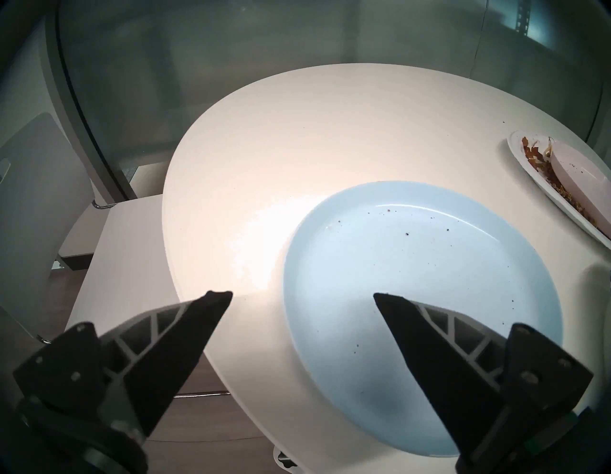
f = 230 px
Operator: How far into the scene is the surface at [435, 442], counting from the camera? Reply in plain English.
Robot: From where the picture was taken, the surface at [435, 442] is about 89 mm away.
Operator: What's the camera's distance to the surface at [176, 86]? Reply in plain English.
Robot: The range from the camera to the surface at [176, 86] is 638 mm.
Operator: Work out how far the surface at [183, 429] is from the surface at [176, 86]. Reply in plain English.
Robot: The real-world distance between the surface at [183, 429] and the surface at [176, 86] is approximately 1101 mm.
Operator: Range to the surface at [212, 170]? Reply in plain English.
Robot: From the viewpoint of this photo, the surface at [212, 170] is 232 mm away.
